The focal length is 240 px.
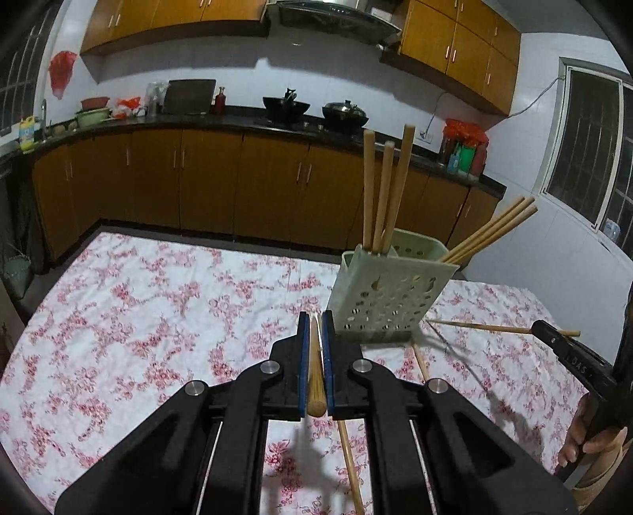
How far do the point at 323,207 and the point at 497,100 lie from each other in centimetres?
176.2

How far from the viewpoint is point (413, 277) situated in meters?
0.259

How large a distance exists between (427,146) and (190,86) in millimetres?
2041

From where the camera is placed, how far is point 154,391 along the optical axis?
18.5cm

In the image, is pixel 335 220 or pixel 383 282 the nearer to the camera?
pixel 383 282

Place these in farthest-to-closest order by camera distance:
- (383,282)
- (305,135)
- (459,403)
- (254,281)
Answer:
(305,135) → (254,281) → (383,282) → (459,403)

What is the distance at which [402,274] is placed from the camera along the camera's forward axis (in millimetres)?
251

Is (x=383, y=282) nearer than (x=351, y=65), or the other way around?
(x=383, y=282)

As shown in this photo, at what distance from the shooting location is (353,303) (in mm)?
271

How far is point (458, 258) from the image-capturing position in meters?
0.255

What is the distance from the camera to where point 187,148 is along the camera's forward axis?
1.189m

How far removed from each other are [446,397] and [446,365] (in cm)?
31.0

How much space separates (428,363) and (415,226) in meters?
1.484

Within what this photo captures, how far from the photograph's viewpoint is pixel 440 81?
136.8cm

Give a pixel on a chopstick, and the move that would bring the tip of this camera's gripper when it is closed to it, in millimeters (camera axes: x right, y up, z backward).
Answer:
(315, 380), offset (0, -14, 43)

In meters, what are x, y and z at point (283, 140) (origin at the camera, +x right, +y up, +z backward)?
(-0.181, 0.652, -1.245)

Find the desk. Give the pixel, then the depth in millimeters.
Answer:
(138, 317), 253 millimeters

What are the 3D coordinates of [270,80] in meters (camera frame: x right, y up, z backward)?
(-0.342, 1.334, -1.473)

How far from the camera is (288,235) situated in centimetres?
159.6
